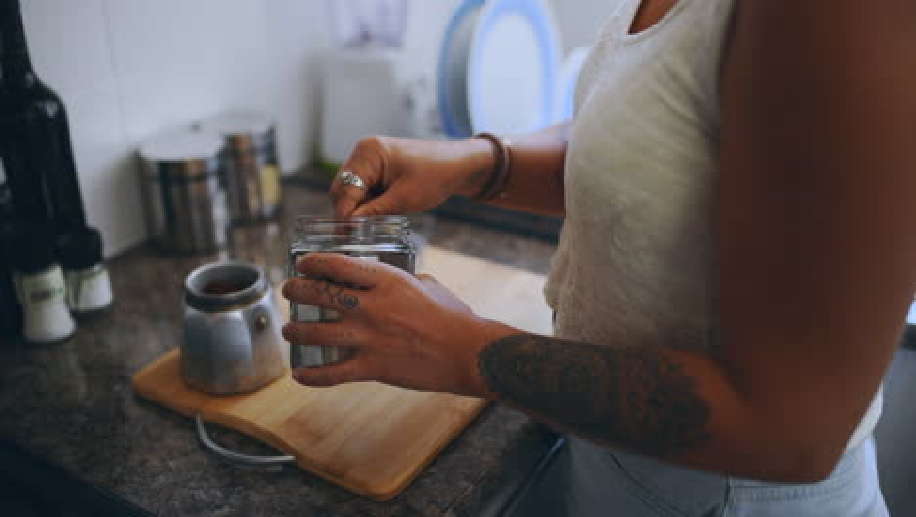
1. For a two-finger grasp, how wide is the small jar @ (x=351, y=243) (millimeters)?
93 mm
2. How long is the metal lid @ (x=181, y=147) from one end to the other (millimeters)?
95 mm
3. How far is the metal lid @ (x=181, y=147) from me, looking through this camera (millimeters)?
1222 mm
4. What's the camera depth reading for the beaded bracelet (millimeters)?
989 mm
